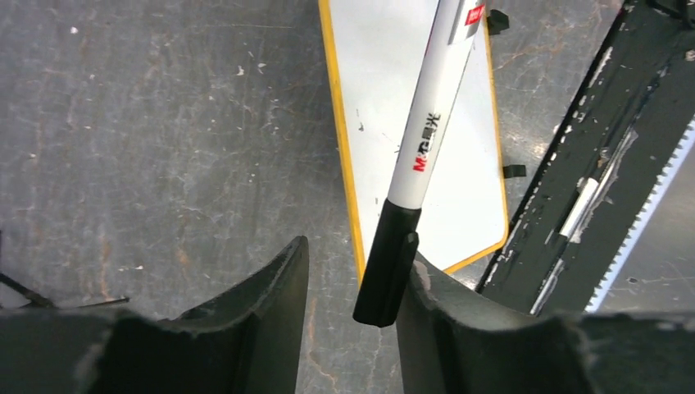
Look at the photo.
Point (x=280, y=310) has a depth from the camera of 8.9 cm.
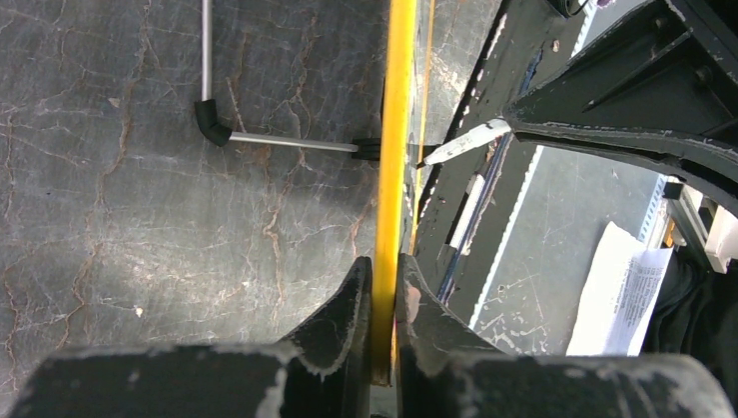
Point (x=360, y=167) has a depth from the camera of 30.2 cm.
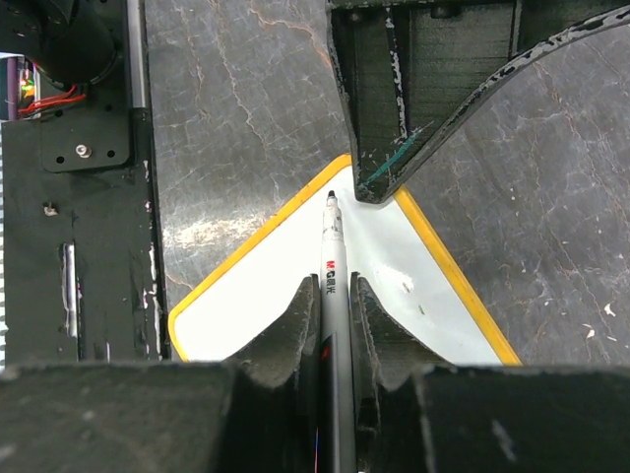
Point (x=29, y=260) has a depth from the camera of 34.5 cm.
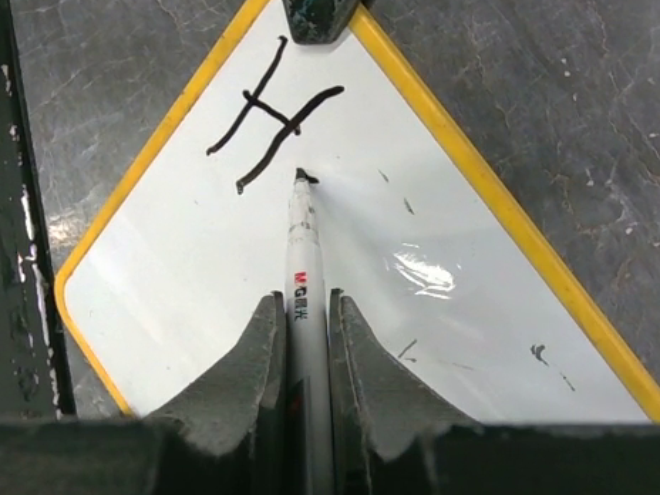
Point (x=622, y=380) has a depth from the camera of 15.7 cm.
